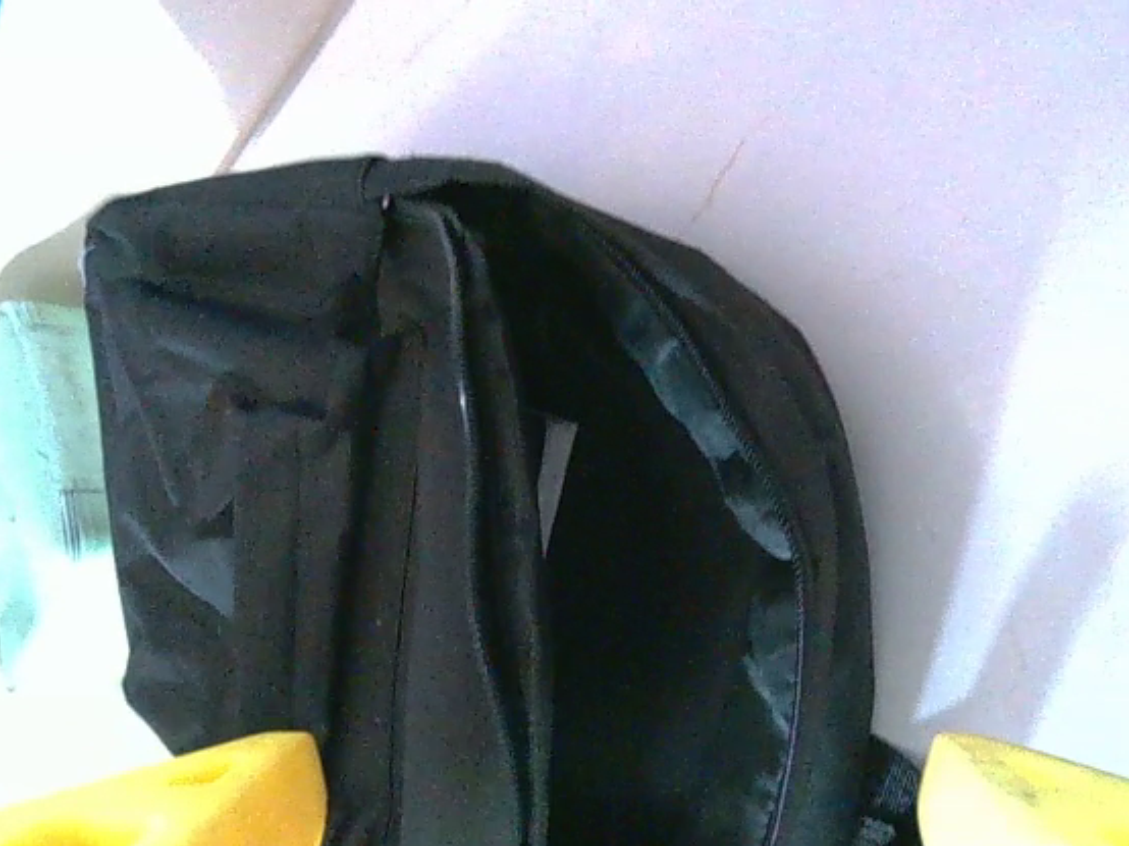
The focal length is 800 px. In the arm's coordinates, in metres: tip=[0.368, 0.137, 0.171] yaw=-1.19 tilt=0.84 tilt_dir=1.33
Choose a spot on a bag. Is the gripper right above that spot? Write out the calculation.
Bag: at (604, 759)
Where the gripper would land: (1024, 610)
Gap right in the image ≈ -0.130 m
Gap up in the image ≈ -0.066 m
Image right, in the arm's axes = (cos(yaw), sin(yaw)) = (cos(-1.19), sin(-1.19)) = (0.372, -0.928)
Image up, in the arm's axes = (-sin(yaw), cos(yaw)) = (0.928, 0.372)
Move = gap right × image right + gap up × image up = -0.130 × (0.372, -0.928) + (-0.066) × (0.928, 0.372) = (-0.110, 0.096) m
Target = tip + move = (0.368, 0.137) + (-0.110, 0.096) = (0.258, 0.233) m
Distance to move = √((-0.110)² + 0.096²) = 0.146 m
Lined up (within 0.02 m)? 0.146 ≥ 0.02, so no
